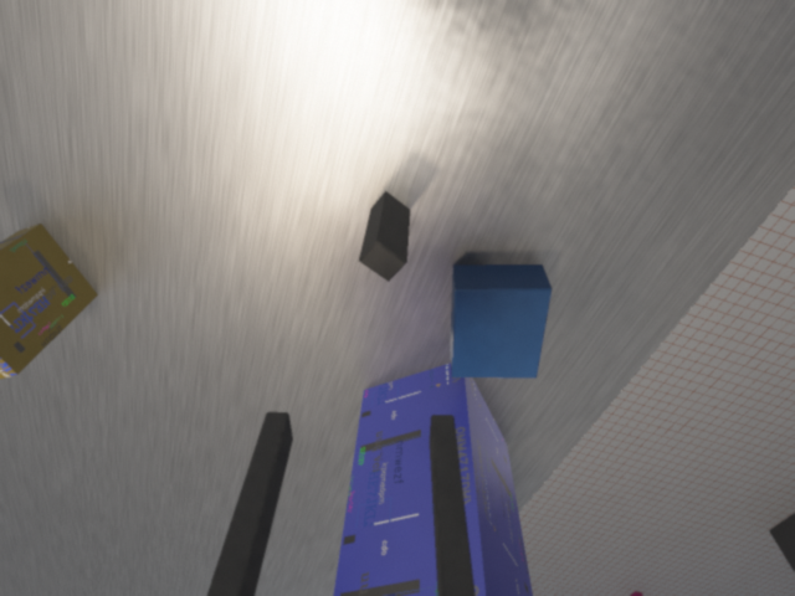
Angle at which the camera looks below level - 56°
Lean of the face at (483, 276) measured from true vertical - 0°
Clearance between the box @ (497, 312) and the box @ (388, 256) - 4 centimeters
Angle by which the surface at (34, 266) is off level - 90°
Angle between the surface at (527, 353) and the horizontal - 0°
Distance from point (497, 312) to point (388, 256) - 8 centimeters
